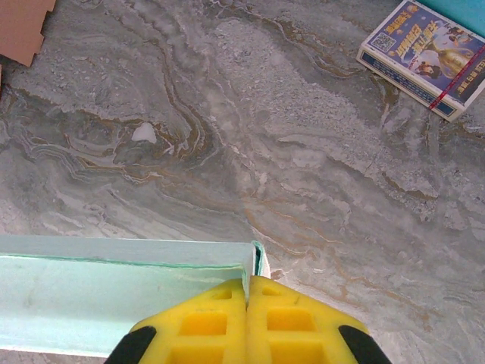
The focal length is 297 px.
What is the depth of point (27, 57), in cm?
26.9
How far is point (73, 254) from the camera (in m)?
0.105
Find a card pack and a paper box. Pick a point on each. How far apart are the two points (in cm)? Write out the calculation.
Card pack: pixel (420, 57), depth ≈ 21.7 cm
Paper box: pixel (114, 291), depth ≈ 10.1 cm
Difference across the image ≈ 21.9 cm
Depth difference = 21.7 − 10.1 = 11.6 cm
Straight-line distance = √(difference across the image² + depth difference²) = √(21.9² + 11.6²) = 24.8 cm
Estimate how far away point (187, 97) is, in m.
0.249
